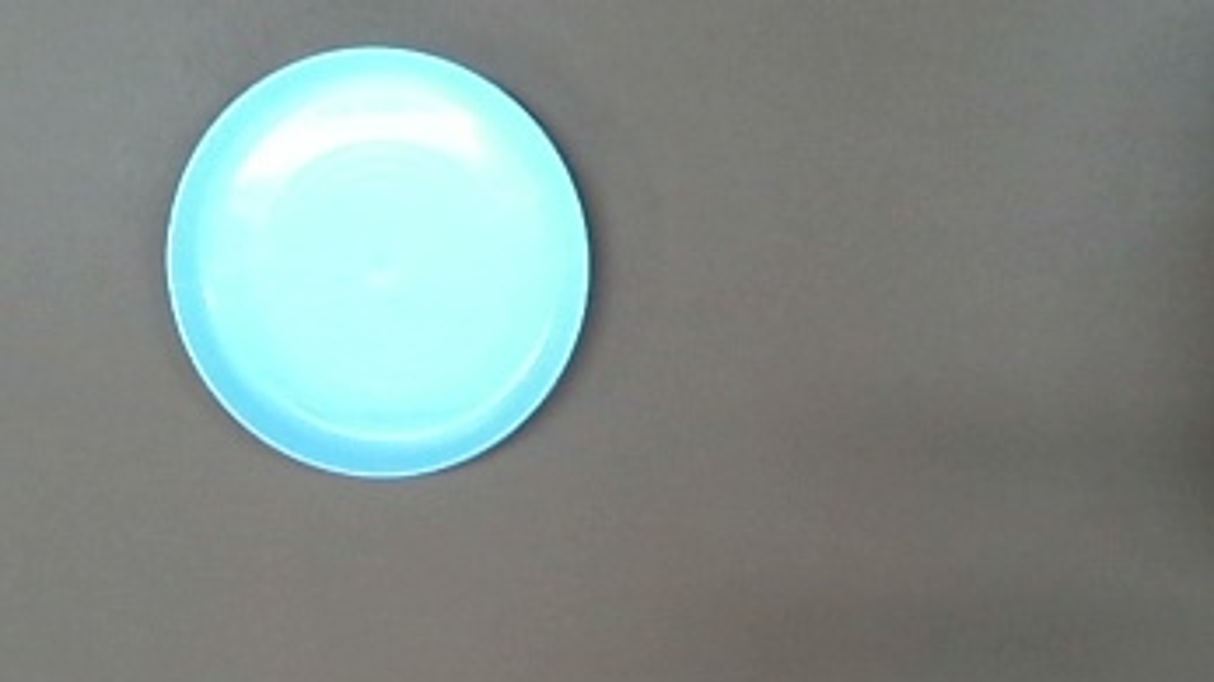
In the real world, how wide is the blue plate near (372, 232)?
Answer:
roughly 0.185 meters
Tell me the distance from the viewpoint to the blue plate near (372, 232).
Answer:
roughly 0.604 meters
